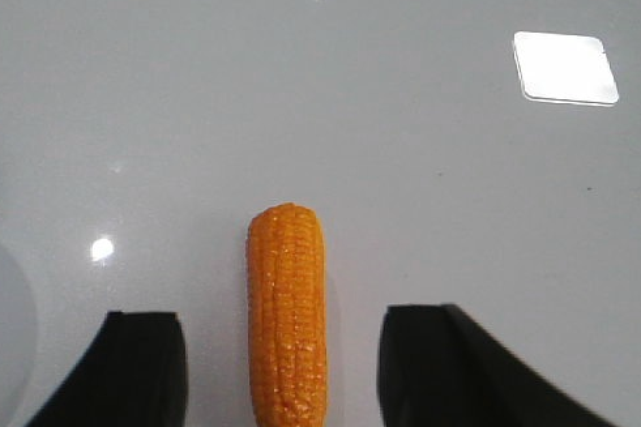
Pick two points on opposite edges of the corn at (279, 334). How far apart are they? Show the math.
True span ≈ 3.7 cm
Edges: (250, 335), (324, 333)
Span in the image = sqrt((324 - 250)^2 + (335 - 333)^2) = 74 px
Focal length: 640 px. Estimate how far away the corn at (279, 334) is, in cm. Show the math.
Depth = focal length * true span / span in the image = 640 * 3.7 / 74 = 32.0 cm
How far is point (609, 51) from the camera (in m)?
0.515
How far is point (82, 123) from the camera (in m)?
0.448
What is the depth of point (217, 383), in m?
0.345
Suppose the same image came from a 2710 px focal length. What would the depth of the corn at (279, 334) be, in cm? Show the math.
Depth = focal length * true span / span in the image = 2710 * 3.7 / 74 = 135.5 cm
